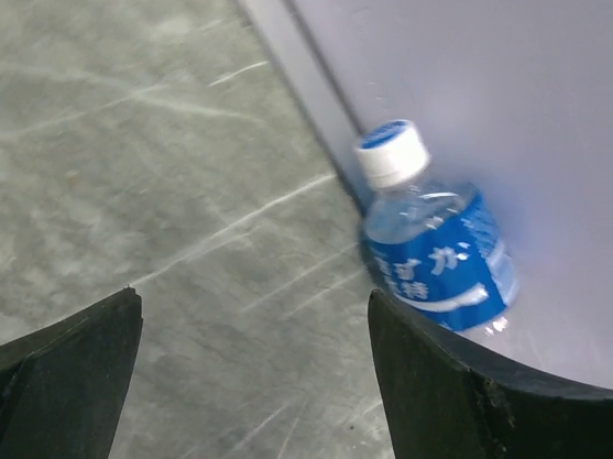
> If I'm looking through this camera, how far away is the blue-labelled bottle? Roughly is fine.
21 cm
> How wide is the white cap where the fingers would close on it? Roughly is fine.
3 cm
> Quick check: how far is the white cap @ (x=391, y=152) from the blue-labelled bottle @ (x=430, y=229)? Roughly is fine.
4 cm
